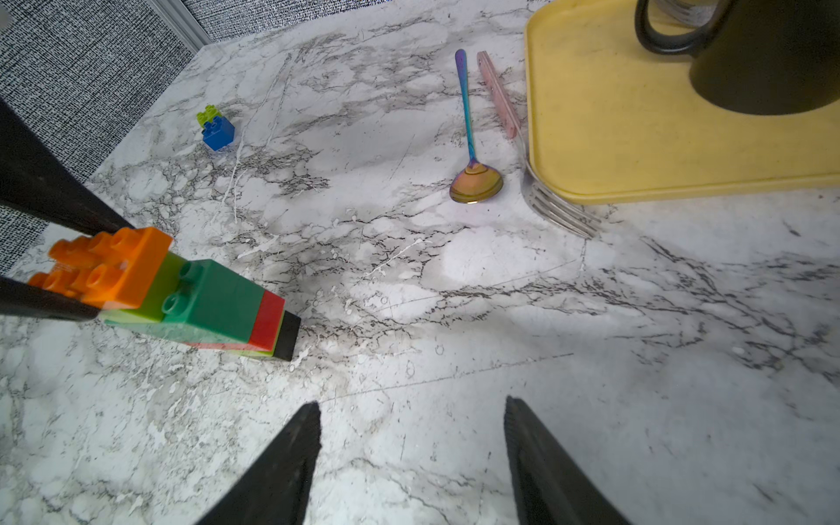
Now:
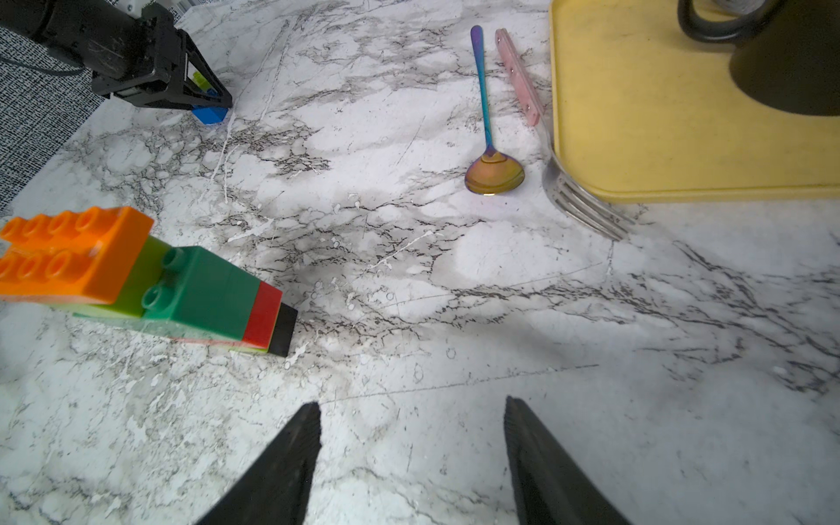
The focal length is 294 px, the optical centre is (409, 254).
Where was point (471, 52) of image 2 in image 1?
[456, 73]
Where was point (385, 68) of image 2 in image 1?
[378, 92]
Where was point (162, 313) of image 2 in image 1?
[178, 317]
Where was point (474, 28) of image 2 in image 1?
[458, 51]
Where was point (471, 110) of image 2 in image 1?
[456, 127]
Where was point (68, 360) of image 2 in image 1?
[95, 373]
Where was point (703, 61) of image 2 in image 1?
[665, 70]
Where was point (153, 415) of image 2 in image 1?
[171, 420]
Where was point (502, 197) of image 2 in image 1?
[484, 204]
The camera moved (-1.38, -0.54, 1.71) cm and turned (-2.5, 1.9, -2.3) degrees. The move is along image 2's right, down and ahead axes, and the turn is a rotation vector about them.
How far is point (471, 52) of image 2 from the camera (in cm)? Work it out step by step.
In image 1: (456, 73)
Lens distortion: small, but non-square pixels can throw off triangulation
Estimated depth ≈ 28.8 cm
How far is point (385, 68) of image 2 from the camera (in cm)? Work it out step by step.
In image 1: (378, 92)
Lens distortion: small, but non-square pixels can throw off triangulation
Estimated depth ≈ 31.9 cm
